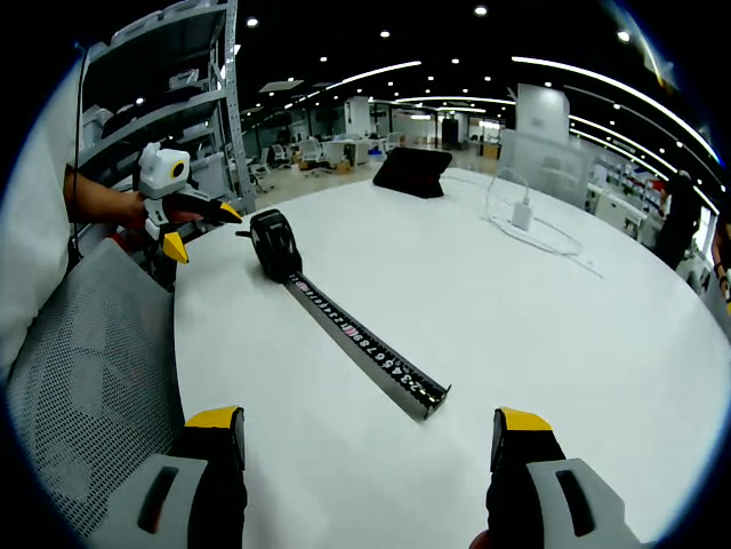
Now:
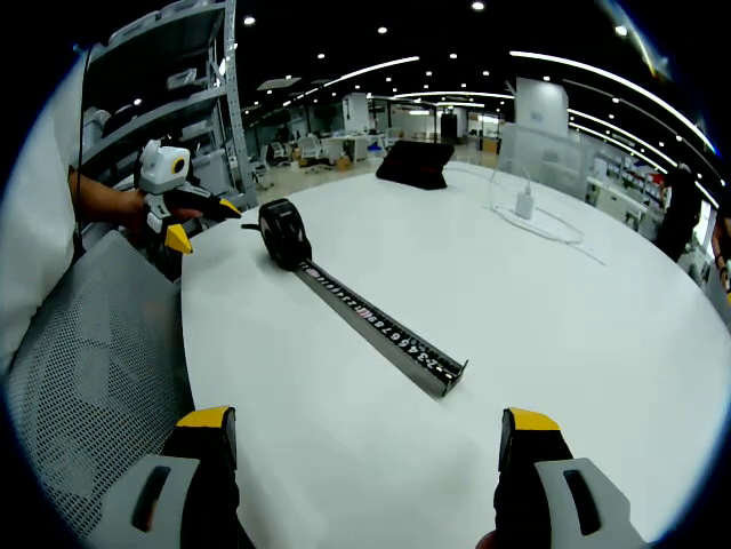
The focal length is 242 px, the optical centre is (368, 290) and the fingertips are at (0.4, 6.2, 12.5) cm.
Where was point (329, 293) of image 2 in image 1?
[317, 308]
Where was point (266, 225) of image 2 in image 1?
[257, 237]
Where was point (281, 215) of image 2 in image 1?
[271, 227]
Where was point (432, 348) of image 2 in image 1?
[416, 370]
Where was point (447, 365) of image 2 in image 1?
[430, 388]
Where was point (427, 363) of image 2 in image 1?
[410, 385]
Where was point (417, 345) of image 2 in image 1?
[401, 367]
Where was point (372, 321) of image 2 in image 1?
[358, 340]
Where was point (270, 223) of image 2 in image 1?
[260, 235]
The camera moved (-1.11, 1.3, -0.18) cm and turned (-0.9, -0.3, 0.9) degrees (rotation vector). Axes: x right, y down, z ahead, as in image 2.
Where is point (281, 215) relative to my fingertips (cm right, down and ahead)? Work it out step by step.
In image 1: (271, 227)
Lens distortion: too large to triangulate
Depth by eye: about 27.9 cm
Right of the camera: about -10.9 cm
Down from the camera: about -9.3 cm
From the fingertips = (right, down, depth) - fingertips = (-10.9, -9.3, 27.9) - (0.4, 6.2, 12.5) = (-11.3, -15.5, 15.4) cm
Would closing now pinch that exact spot? no
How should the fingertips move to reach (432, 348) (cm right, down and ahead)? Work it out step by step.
In image 1: (416, 370)
Lens distortion: too large to triangulate
Depth by eye: about 18.2 cm
Right of the camera: about 5.0 cm
Down from the camera: about 4.6 cm
From the fingertips = (right, down, depth) - fingertips = (5.0, 4.6, 18.2) - (0.4, 6.2, 12.5) = (4.6, -1.6, 5.7) cm
Would closing now pinch that exact spot? no
